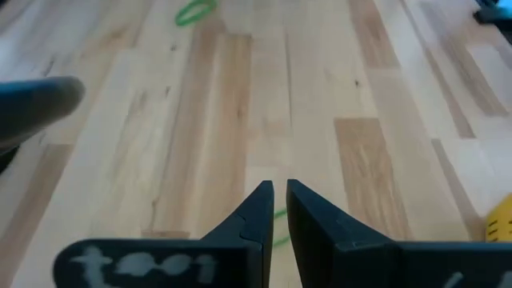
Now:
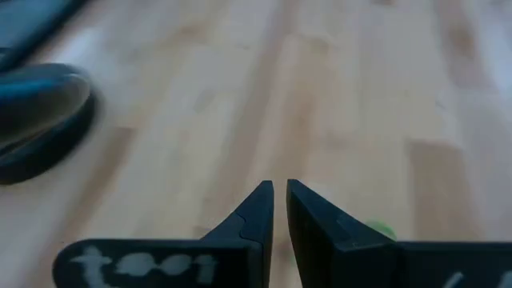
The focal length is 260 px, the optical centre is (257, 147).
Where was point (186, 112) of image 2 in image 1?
[121, 118]
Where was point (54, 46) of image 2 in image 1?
out of view
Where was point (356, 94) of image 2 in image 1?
[286, 82]
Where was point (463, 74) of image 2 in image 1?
[374, 55]
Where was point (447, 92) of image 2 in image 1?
[363, 72]
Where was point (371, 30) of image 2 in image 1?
[294, 22]
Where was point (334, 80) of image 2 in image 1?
[265, 71]
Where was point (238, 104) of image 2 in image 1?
[174, 104]
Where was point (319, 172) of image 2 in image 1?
[260, 158]
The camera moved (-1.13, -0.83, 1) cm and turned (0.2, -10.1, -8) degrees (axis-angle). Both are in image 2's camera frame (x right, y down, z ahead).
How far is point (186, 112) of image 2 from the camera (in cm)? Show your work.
In image 1: (121, 118)
Lens distortion: small
Without the rotation = (121, 118) rotated by (-0.2, 10.1, 8) degrees = (180, 107)
Shift in x = 180 − 186 = -6 px, too small to triangulate
Depth ≈ 29.0 cm
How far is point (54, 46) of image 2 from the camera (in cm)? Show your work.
In image 1: out of view, so can't triangulate
Depth ≈ 39.3 cm
